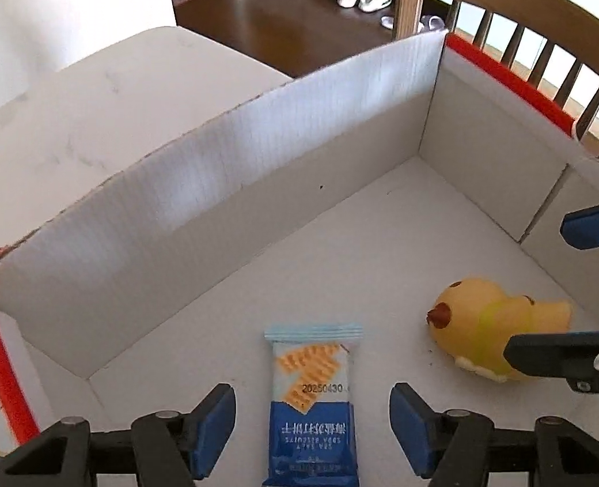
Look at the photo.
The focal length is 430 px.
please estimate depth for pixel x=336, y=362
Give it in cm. 20.6 cm
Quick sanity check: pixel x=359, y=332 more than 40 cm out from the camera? No
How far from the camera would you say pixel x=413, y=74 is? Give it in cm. 23.1 cm
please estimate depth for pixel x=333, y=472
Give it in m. 0.178 m
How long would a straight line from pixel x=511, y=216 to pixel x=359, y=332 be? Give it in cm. 12.7 cm
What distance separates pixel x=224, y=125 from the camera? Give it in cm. 17.5 cm
